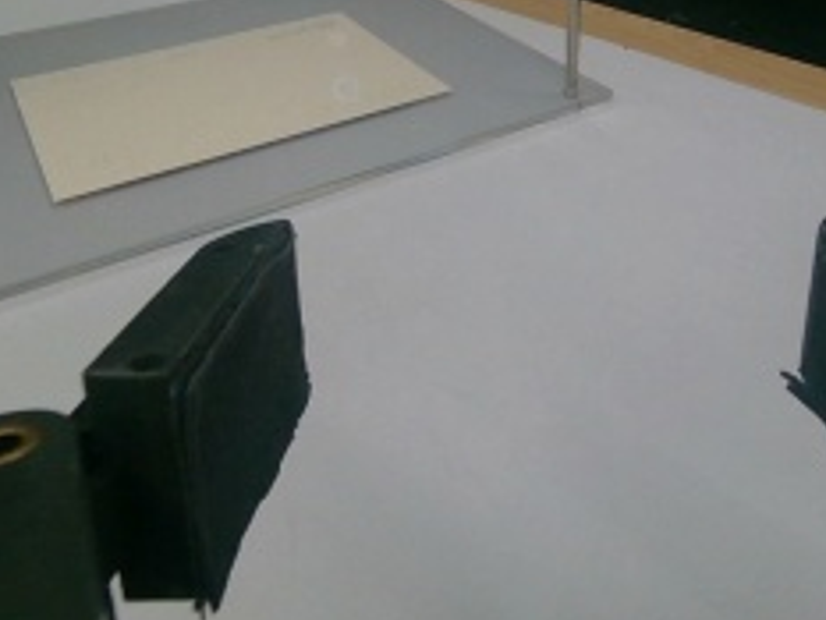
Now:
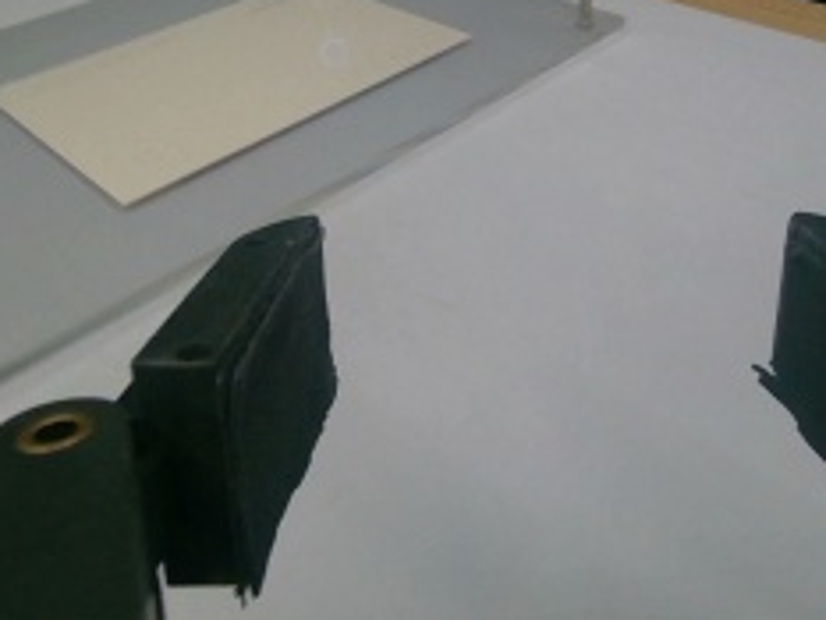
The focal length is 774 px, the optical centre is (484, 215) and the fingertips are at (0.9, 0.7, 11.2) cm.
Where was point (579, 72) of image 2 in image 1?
[574, 127]
